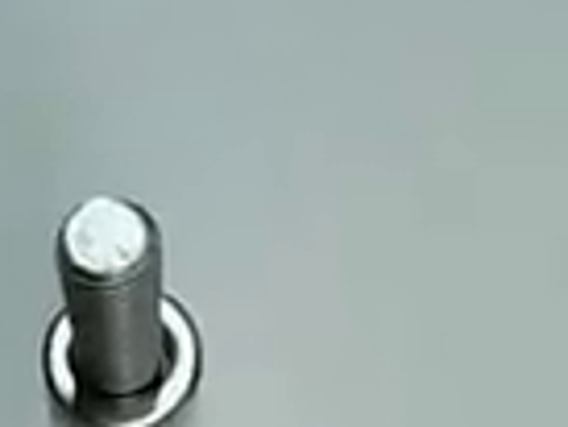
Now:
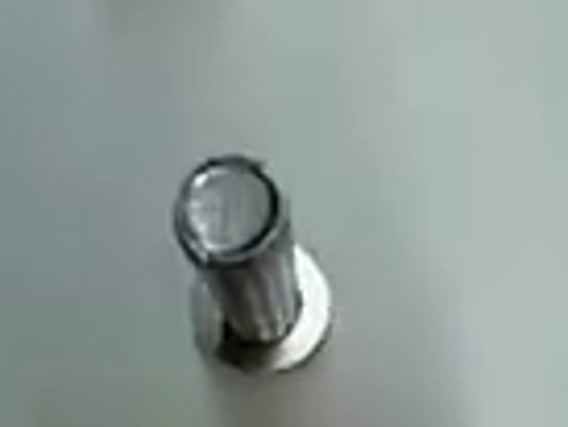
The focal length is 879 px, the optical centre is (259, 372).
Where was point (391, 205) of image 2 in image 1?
out of view
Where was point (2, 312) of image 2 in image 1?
out of view
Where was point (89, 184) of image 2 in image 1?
out of view
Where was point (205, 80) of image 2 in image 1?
out of view
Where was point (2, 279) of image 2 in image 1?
out of view
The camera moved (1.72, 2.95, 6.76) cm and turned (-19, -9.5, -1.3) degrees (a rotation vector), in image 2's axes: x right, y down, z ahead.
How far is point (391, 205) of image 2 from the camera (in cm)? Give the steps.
Match in image 1: out of view, so can't triangulate
Depth ≈ 12.8 cm
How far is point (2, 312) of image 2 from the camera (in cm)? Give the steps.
Match in image 1: out of view, so can't triangulate
Depth ≈ 13.0 cm
